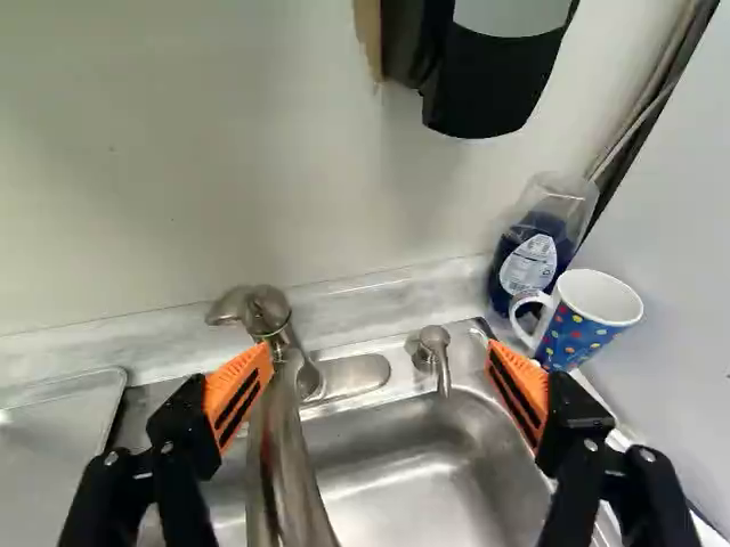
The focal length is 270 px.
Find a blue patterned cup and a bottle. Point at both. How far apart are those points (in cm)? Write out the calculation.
Blue patterned cup: at (591, 307), depth ≈ 31.2 cm
Bottle: at (551, 213), depth ≈ 31.1 cm
Offset across the image ≈ 11.8 cm
Depth offset = 31.2 - 31.1 = 0.1 cm
Total distance = √(offset across the image² + depth offset²) = √(11.8² + 0.1²) = 11.8 cm
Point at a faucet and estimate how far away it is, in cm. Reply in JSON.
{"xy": [427, 348], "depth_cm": 37.0}
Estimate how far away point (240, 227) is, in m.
0.313
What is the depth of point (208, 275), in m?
0.349
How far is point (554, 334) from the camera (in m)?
0.341
